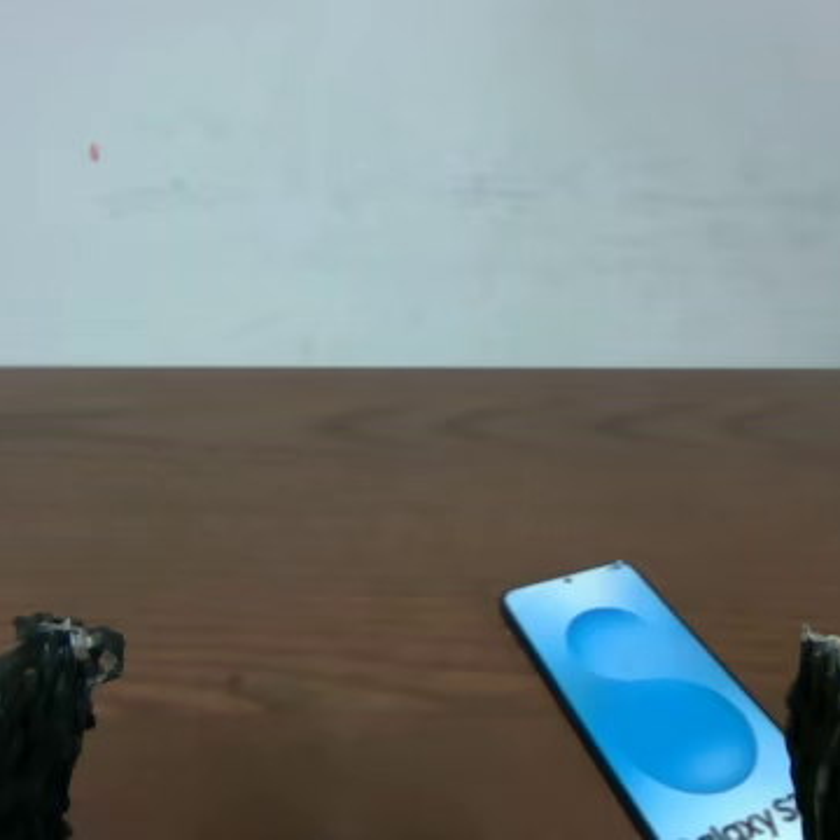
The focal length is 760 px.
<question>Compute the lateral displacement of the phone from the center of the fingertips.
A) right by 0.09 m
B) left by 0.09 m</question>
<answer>A</answer>
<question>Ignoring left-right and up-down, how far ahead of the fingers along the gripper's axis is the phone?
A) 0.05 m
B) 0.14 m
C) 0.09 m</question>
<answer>B</answer>
